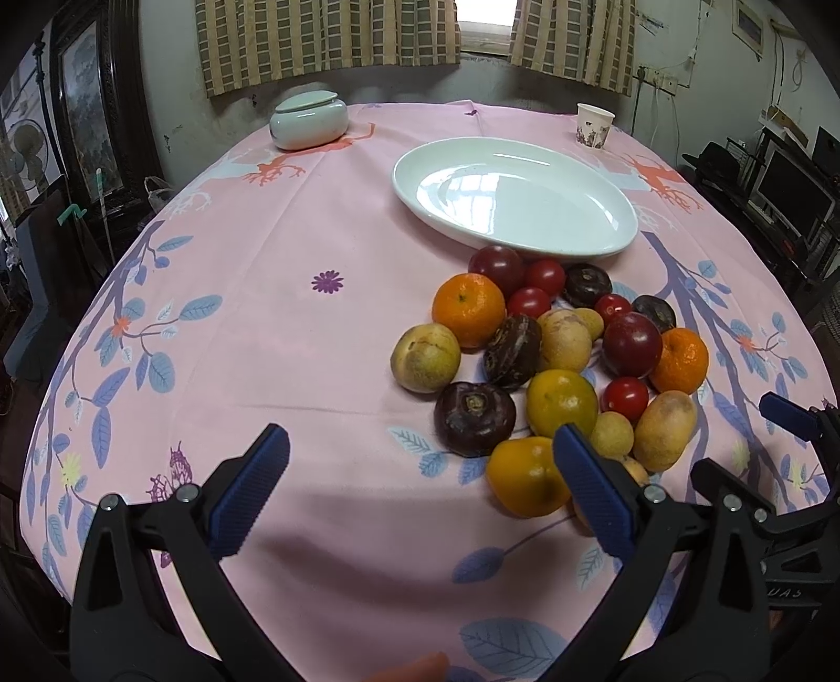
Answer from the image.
Between the tan fruit at <427, 353> and the paper cup at <593, 121>, the one that lies farther from the camera is the paper cup.
Looking through the camera, the white oval plate at <482, 190> is about 32.1 cm away.
A gripper closing on the tan fruit at <427, 353> needs an opening of about 3.4 cm.
A straight line from the paper cup at <593, 121> to the white oval plate at <482, 190> would be 33.3 cm long.
